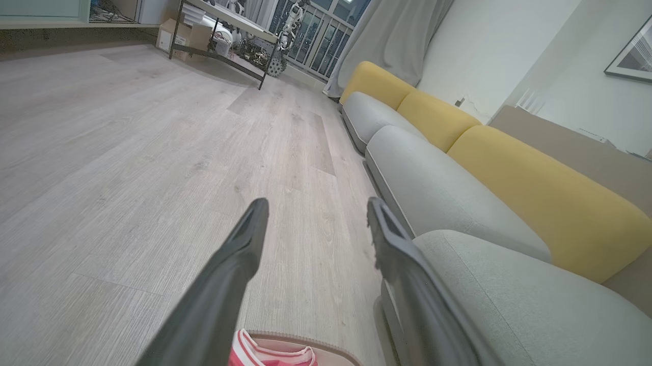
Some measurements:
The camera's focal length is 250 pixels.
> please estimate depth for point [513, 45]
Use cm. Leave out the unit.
213
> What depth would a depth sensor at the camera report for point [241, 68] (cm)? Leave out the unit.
217
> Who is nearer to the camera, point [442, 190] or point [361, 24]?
point [442, 190]
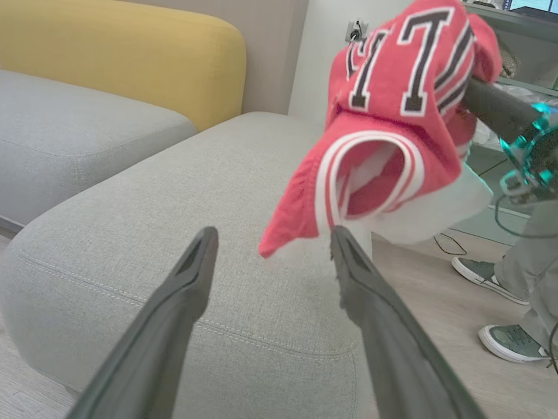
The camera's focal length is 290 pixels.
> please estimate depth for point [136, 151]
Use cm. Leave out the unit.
78
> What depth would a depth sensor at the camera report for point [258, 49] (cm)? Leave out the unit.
120
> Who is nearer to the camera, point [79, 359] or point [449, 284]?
point [79, 359]
